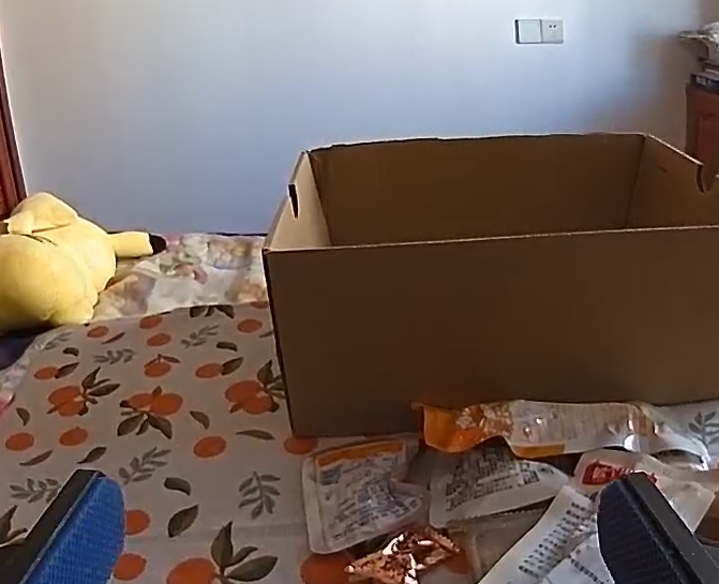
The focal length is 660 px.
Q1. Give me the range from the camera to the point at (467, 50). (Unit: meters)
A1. 2.031 m

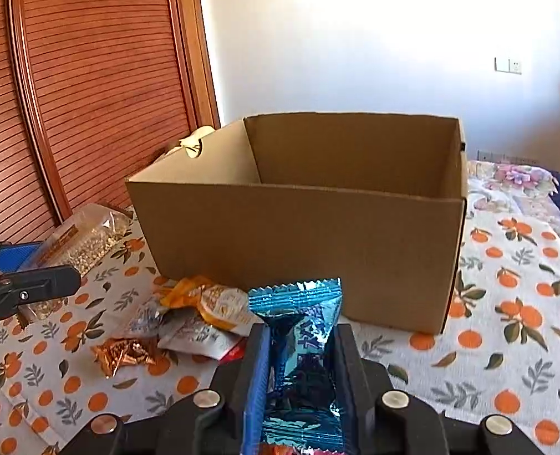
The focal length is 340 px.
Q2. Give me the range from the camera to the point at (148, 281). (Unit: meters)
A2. 0.368 m

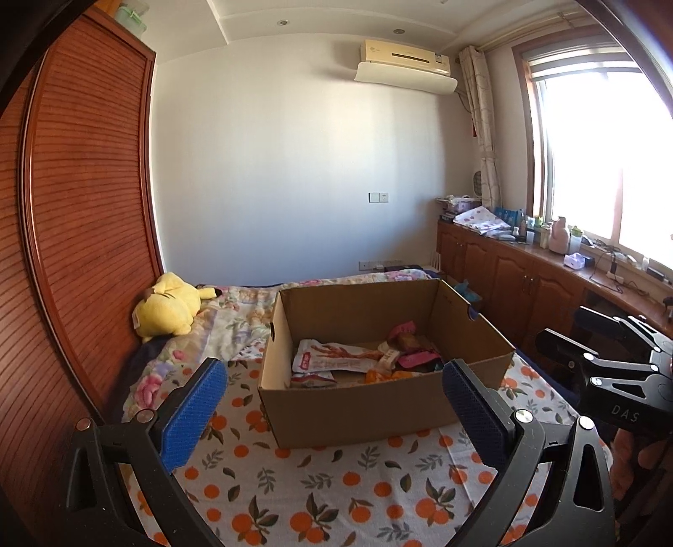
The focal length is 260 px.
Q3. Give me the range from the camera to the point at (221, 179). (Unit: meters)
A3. 1.723 m

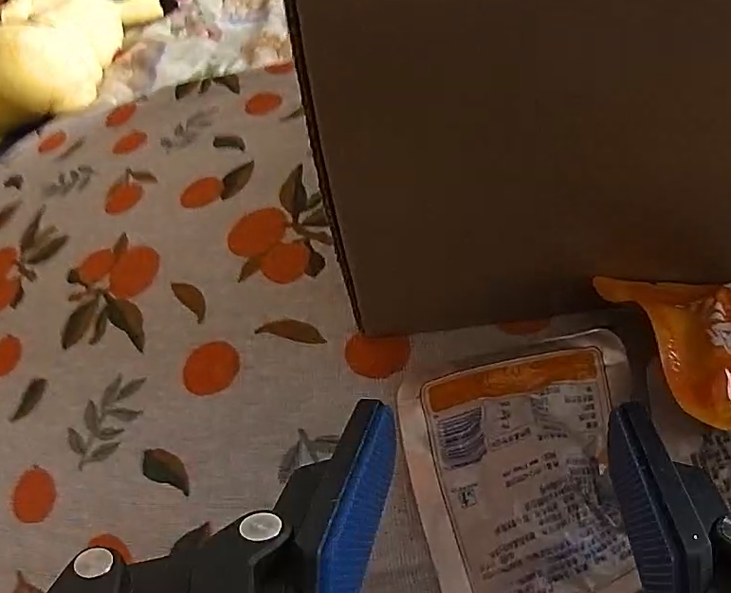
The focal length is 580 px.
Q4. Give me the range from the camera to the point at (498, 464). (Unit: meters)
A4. 0.143 m

